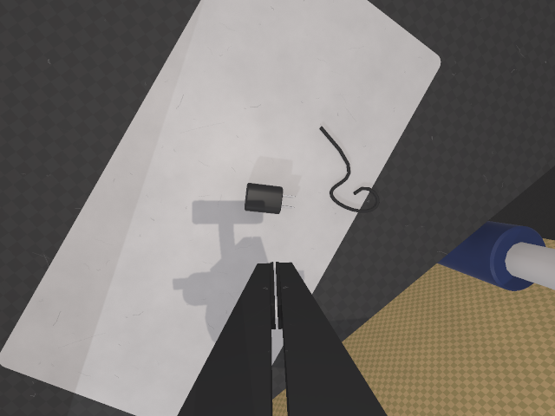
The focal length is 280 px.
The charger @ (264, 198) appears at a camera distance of 31.2 cm.
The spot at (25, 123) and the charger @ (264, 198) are 25.7 cm apart.
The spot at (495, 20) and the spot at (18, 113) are 57.0 cm apart.
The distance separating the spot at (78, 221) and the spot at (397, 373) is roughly 67.8 cm.
